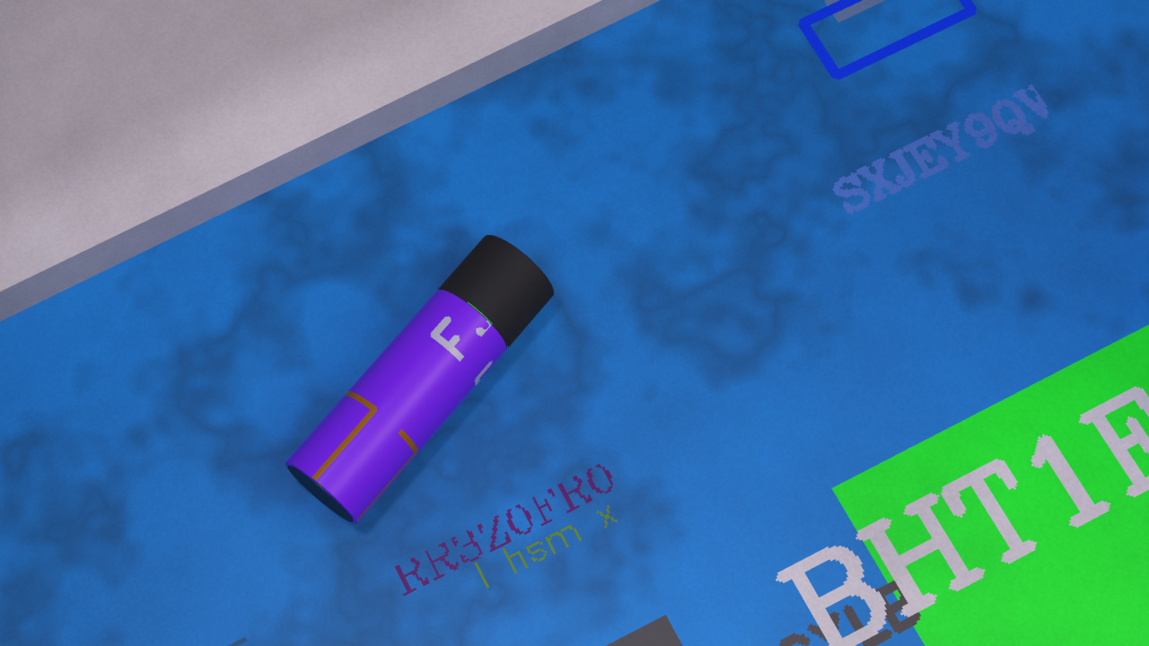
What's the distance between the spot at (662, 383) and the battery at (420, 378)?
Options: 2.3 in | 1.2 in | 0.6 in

2.3 in

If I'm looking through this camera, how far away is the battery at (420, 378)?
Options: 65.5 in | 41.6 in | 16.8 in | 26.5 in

16.8 in

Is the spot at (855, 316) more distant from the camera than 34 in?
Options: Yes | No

No

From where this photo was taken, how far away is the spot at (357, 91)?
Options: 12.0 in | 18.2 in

18.2 in

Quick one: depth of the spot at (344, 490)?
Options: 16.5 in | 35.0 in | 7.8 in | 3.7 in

16.5 in

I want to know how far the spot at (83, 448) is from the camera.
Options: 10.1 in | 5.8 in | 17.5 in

17.5 in

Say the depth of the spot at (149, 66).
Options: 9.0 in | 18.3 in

18.3 in

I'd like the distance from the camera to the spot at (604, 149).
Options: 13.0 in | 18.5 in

18.5 in

